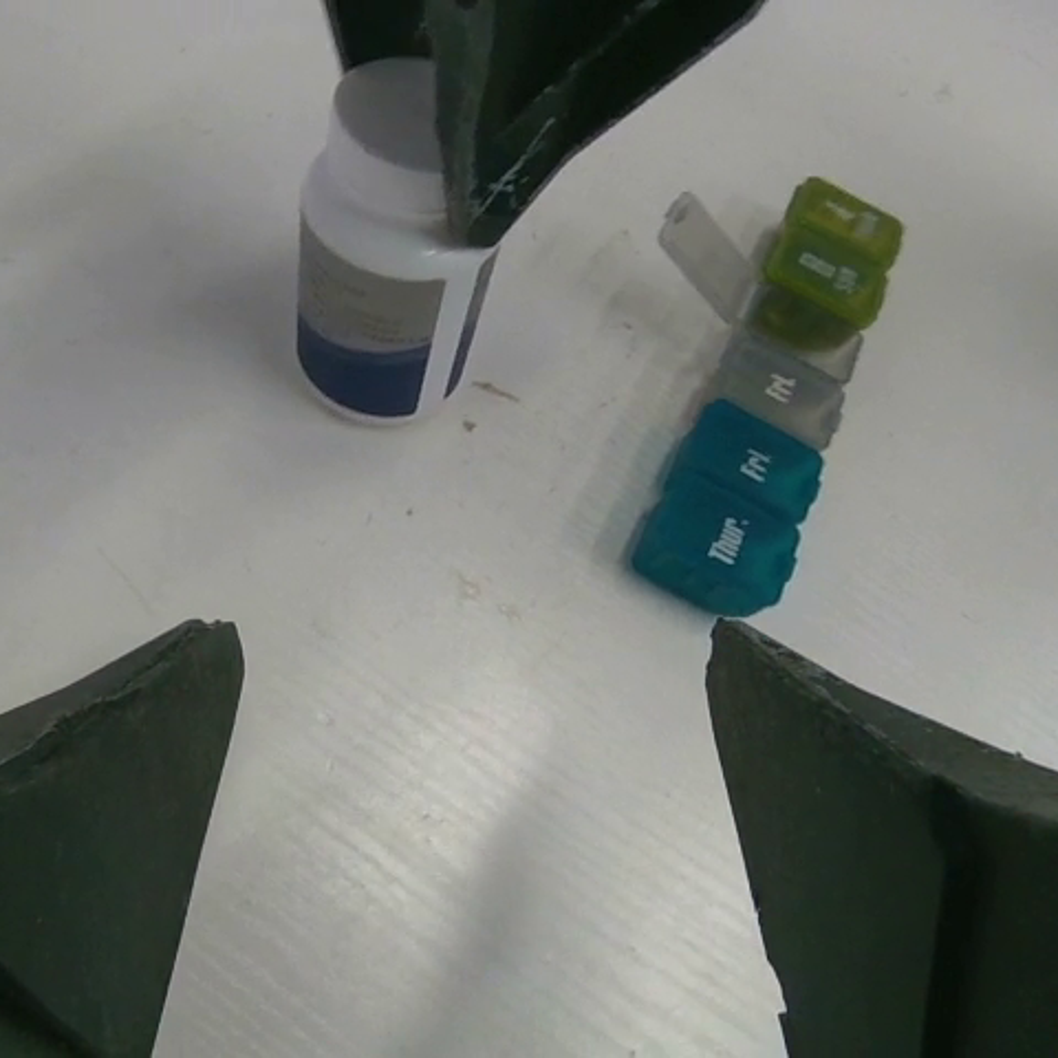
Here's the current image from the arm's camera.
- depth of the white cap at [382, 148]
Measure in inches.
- 7.3 in.
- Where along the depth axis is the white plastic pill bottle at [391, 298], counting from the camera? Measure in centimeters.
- 21.1 cm.
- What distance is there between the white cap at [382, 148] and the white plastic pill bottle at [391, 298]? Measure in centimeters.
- 3.6 cm.
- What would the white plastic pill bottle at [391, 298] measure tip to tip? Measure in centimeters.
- 9.4 cm.
